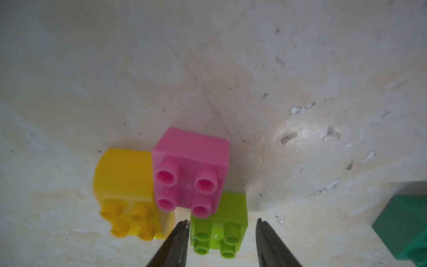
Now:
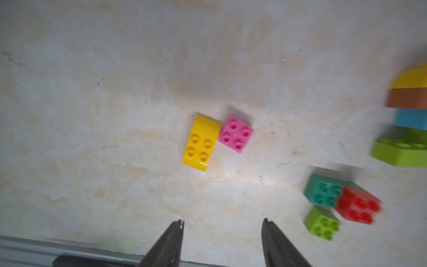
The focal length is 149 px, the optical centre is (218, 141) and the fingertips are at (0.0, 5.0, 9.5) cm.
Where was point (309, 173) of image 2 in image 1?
[388, 195]
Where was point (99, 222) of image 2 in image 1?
out of view
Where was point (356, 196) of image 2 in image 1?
out of view
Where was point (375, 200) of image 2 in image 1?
out of view
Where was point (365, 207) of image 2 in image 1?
out of view
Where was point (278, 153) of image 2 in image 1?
[308, 176]
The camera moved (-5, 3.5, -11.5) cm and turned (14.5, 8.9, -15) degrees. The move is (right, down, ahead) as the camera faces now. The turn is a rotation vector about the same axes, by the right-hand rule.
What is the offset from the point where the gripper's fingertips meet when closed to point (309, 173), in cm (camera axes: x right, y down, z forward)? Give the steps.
Match in image 1: (388, 195)
Lens distortion: small
Without the rotation = (388, 195) rotated by (-14.5, -8.9, 15) degrees = (341, 272)
Shift in y = 272 - 173 = 99 px
Pixels from centre = 272 - 141 = 131 px
Depth = (focal length * move down - pixels from centre * move ahead) / shift = (149 * 3.5 - 131 * (-11.5)) / 99 = (521.5 - (-1506.5)) / 99 = 2028 / 99 = 20.5 cm
Right of the camera: about 12.4 cm
Down from the camera: about 4.1 cm
From the fingertips = (right, down, depth) - fingertips = (12.4, 4.1, 20.5) - (0.0, 5.0, 9.5) = (12.4, -0.9, 11.0) cm
Would the fingertips close on that exact spot? no
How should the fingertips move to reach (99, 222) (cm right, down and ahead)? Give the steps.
Match in image 1: out of view, so can't triangulate
Estimated depth: about 23.5 cm
Right of the camera: about -19.0 cm
Down from the camera: about 11.9 cm
From the fingertips = (right, down, depth) - fingertips = (-19.0, 11.9, 23.5) - (0.0, 5.0, 9.5) = (-19.0, 6.9, 14.0) cm
Would the fingertips close on that exact spot? no
